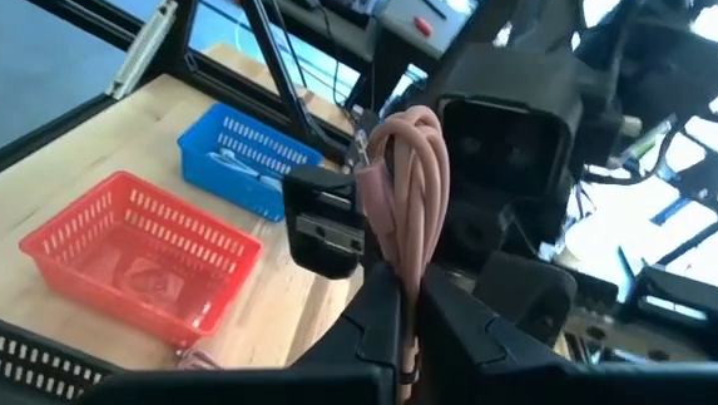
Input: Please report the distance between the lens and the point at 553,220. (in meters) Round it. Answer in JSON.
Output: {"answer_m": 0.17}
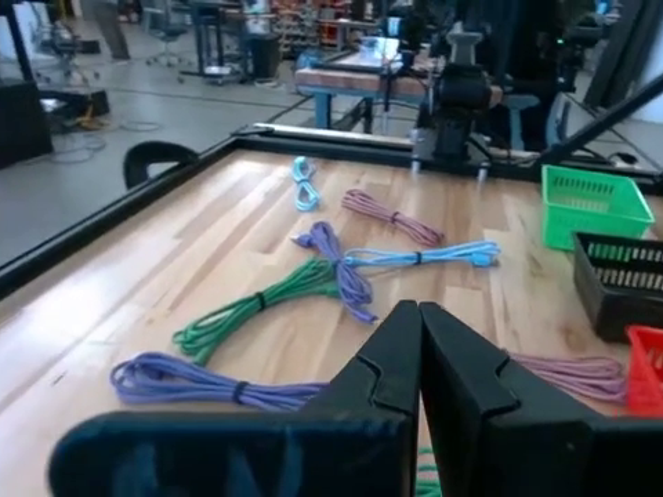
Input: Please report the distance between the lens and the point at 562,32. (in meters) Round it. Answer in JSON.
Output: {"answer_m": 1.49}
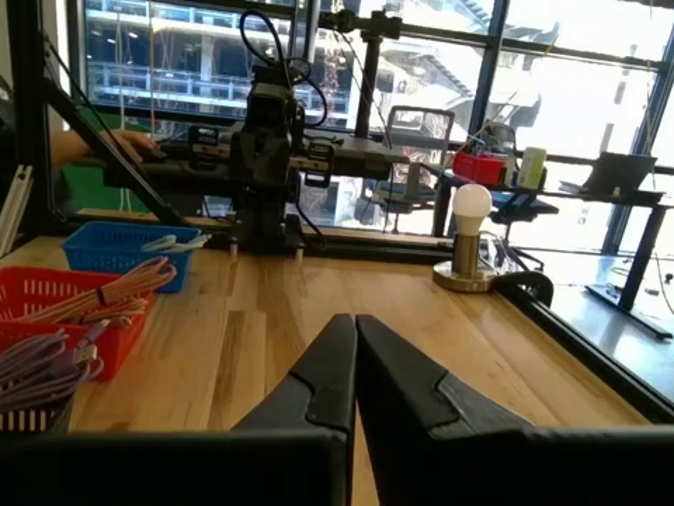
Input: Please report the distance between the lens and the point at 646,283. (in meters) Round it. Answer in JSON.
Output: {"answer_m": 3.52}
